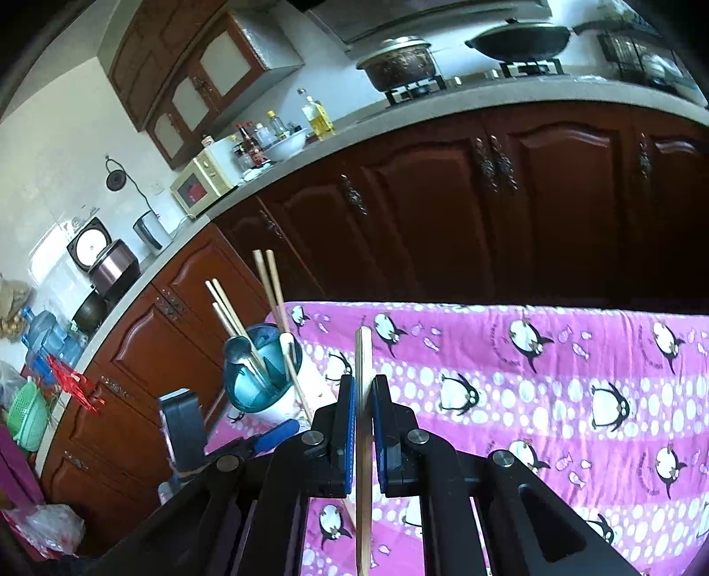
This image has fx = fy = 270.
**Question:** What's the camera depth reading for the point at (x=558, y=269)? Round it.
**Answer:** ~0.63 m

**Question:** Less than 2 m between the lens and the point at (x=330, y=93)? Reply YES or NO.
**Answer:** YES

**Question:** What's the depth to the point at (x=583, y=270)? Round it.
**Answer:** ~0.59 m

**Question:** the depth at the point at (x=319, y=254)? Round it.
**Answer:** ~1.03 m

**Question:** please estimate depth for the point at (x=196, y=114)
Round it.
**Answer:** ~0.93 m

